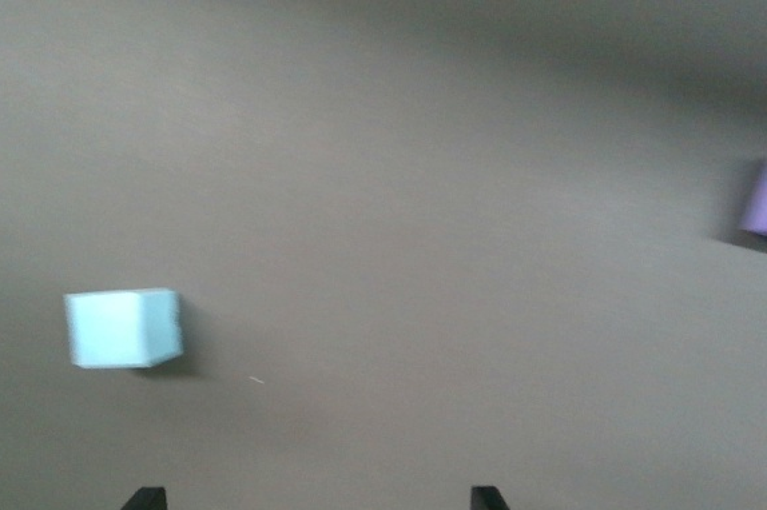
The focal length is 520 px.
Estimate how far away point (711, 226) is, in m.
0.408
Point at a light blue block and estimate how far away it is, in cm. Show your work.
Location: (118, 327)
Endpoints: (69, 333), (177, 325)
Apparent size = sqrt((177 - 69)^2 + (333 - 325)^2) = 108 px
Real size ≈ 8.7 cm
Distance = focal length * real size / apparent size = 520 * 8.7 / 108 = 41.9 cm
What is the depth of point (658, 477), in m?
0.436
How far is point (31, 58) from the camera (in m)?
0.455
